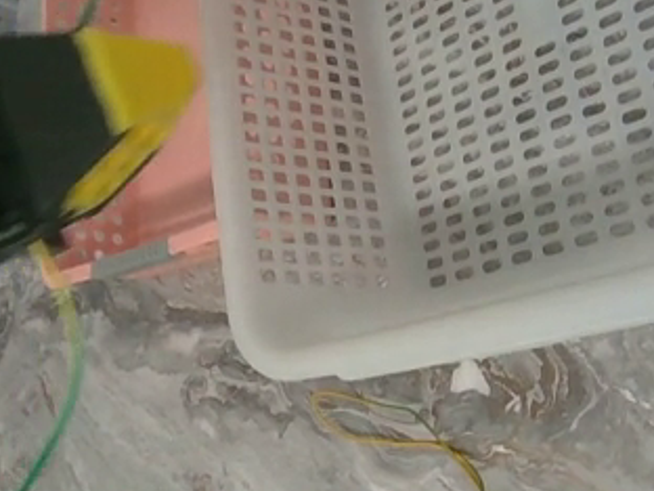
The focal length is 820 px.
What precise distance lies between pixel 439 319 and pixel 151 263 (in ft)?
0.724

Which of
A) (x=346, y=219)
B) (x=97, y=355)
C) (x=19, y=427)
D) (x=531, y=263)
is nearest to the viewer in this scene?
(x=531, y=263)

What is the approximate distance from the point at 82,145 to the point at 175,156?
1.172 feet

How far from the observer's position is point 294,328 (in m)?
0.385

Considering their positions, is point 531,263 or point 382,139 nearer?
point 531,263

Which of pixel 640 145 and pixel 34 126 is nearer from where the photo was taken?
pixel 34 126

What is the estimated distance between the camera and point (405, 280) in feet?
1.449

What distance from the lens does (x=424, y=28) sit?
18.02 inches

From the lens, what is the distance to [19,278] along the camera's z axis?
0.742m

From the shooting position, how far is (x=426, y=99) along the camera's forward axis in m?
0.451

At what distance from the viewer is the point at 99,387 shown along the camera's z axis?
2.075ft

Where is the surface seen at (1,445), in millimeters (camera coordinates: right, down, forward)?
(-303, 187, 727)

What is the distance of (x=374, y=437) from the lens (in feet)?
1.489

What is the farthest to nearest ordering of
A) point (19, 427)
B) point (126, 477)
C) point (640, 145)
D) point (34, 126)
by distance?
1. point (19, 427)
2. point (126, 477)
3. point (640, 145)
4. point (34, 126)

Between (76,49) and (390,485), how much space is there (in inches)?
11.60

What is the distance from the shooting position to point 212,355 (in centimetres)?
54.8

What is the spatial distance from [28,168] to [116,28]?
0.432 m

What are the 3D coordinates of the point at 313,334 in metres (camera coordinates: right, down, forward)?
(-0.007, 0.041, 0.383)

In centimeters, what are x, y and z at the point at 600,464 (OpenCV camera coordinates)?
(11.8, 9.6, 37.4)

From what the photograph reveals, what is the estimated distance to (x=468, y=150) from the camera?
1.410ft

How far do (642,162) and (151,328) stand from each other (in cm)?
35.9

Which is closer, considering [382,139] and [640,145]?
[640,145]
